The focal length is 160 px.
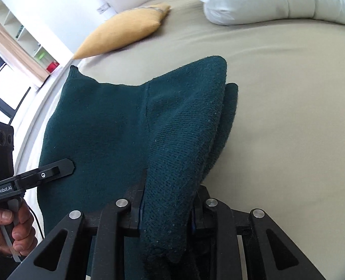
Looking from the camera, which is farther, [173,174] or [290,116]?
[290,116]

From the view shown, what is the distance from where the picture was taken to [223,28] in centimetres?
32.0

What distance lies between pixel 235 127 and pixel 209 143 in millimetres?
124

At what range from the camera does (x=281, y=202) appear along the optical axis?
5.16 inches

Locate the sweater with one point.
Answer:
(185, 132)

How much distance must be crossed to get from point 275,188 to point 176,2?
1.081 metres

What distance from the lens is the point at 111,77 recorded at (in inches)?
16.19

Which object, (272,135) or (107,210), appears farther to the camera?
(272,135)

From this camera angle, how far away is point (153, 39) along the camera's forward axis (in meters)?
0.443

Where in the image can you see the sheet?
(296,97)

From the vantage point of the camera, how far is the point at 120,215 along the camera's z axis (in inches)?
2.78

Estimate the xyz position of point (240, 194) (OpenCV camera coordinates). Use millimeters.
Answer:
(78, 63, 156)

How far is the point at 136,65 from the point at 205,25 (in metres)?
0.250

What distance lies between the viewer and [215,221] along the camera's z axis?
2.72 inches

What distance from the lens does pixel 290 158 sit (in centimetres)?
14.7

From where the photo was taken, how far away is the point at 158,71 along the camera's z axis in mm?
328

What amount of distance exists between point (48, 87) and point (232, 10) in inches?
71.79

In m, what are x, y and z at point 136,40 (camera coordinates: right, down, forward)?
(-0.130, -0.372, 0.479)

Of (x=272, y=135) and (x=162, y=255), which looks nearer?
(x=162, y=255)
